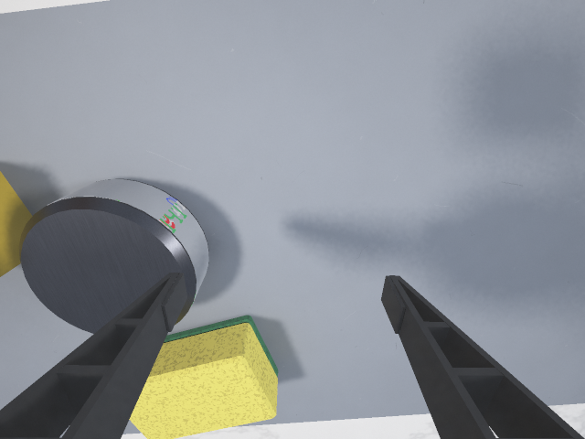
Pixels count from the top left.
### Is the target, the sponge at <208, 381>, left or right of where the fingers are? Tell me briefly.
Relative to the gripper, the sponge at <208, 381> is on the left.

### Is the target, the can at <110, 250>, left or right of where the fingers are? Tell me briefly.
Relative to the gripper, the can at <110, 250> is on the left.

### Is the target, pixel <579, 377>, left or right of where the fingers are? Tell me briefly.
Relative to the gripper, pixel <579, 377> is on the right.

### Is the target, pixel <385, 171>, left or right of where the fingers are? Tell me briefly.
Relative to the gripper, pixel <385, 171> is on the right.

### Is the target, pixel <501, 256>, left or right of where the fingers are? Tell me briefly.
Relative to the gripper, pixel <501, 256> is on the right.

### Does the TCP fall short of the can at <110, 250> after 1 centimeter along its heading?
Yes

